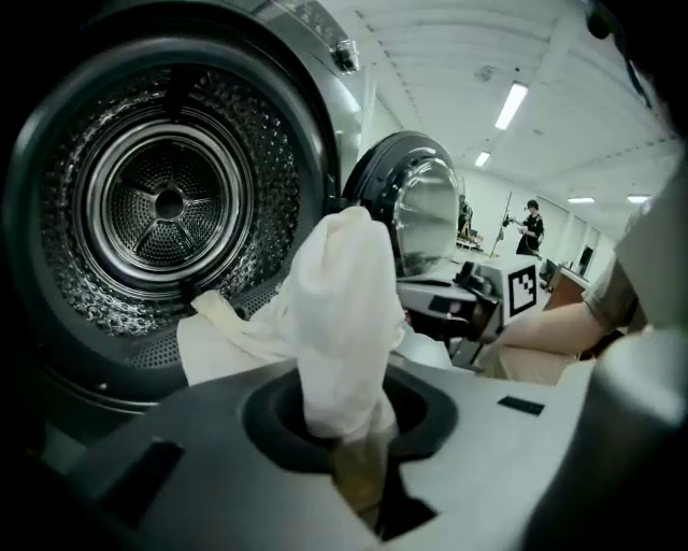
Input: Could you tell me how far apart the spot at pixel 395,199 and the spot at pixel 487,269 really are (millimetres)?
Output: 195 mm
Input: Kindly provide the distance between the spot at pixel 421,305 and the spot at pixel 433,301. Answer in millimetres.
Output: 14 mm
Input: From the camera's viewpoint, is the spot at pixel 412,211 closer in than the spot at pixel 487,269? Answer yes or no.
Output: no
